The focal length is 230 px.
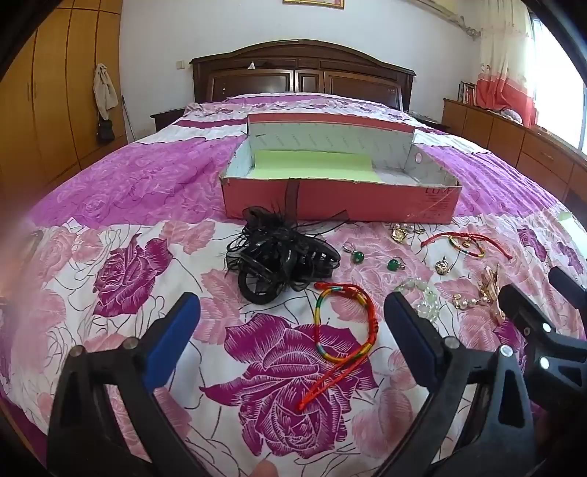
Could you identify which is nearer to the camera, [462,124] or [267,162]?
[267,162]

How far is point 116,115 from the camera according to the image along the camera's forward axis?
1.517 metres

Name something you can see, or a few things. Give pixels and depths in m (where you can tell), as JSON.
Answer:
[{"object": "open red box", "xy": [341, 200], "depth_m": 0.211}, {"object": "rainbow string bracelet", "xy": [343, 330]}]

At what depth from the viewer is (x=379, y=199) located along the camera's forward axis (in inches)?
8.21

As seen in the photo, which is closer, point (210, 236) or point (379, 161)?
point (210, 236)

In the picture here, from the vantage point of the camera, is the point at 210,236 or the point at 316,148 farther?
the point at 316,148

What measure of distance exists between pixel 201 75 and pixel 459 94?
2.694 meters

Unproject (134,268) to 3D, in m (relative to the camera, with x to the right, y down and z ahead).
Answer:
(-0.139, 0.030, 0.164)

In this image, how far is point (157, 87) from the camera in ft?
5.153

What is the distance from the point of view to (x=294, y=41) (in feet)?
4.660

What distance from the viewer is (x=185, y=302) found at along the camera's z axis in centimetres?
9.4

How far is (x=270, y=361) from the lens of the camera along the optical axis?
11.6cm

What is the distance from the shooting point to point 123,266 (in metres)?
0.165

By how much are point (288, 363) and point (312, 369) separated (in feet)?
0.046

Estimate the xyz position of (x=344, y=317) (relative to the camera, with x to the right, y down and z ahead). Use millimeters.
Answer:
(37, 56, 143)

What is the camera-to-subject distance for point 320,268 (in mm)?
162

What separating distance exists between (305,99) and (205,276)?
149.1 centimetres

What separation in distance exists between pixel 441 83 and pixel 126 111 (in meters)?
3.371
